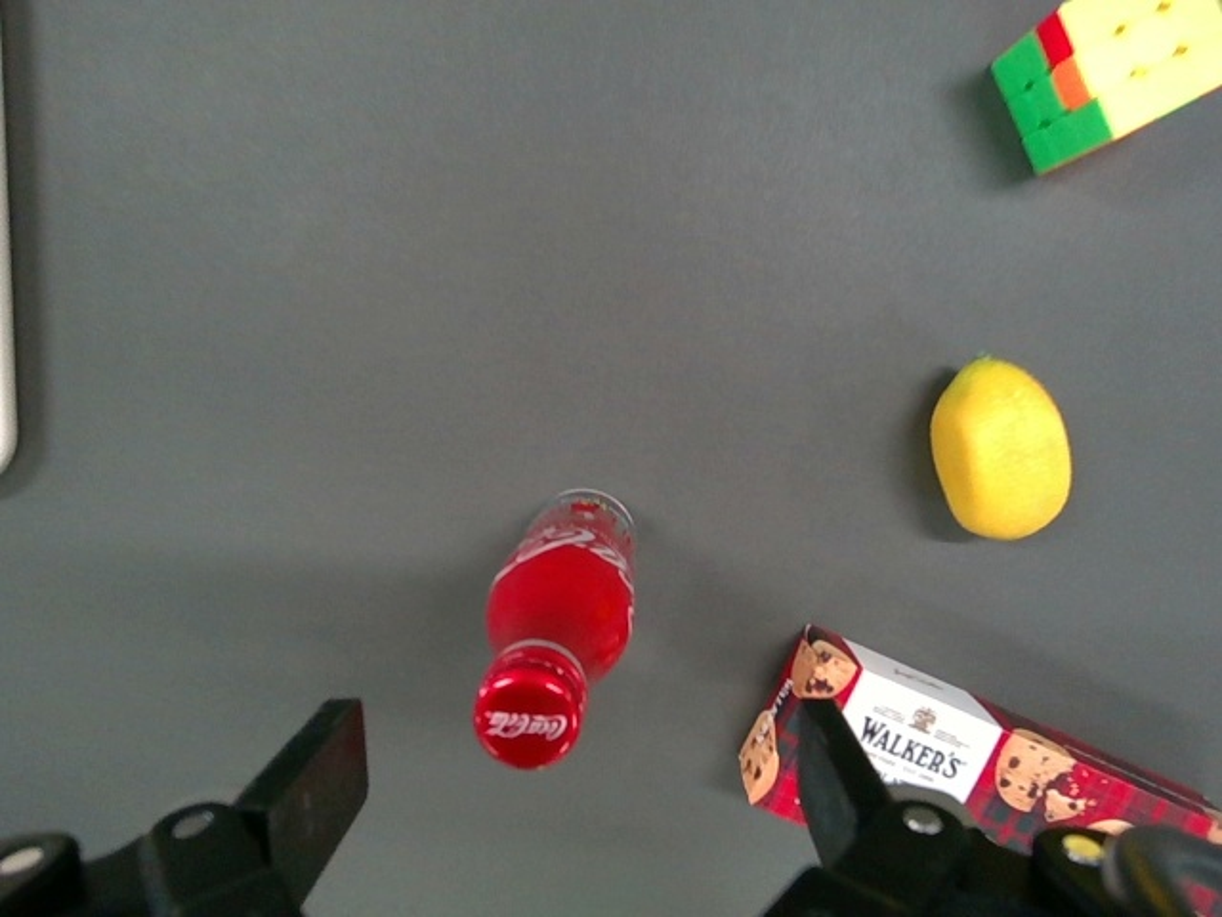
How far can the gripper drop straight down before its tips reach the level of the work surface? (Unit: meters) 0.212
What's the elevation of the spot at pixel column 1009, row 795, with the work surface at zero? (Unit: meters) 0.040
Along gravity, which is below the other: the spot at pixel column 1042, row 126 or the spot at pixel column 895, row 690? spot at pixel column 1042, row 126
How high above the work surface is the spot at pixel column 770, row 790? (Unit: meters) 0.040
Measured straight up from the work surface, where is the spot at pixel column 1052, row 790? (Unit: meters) 0.040
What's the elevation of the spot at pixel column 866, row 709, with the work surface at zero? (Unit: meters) 0.040
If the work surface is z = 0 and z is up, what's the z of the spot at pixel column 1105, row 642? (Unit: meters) 0.000
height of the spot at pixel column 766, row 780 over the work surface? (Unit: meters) 0.040
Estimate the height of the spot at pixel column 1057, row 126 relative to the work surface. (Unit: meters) 0.027
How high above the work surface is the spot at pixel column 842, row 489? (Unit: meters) 0.000
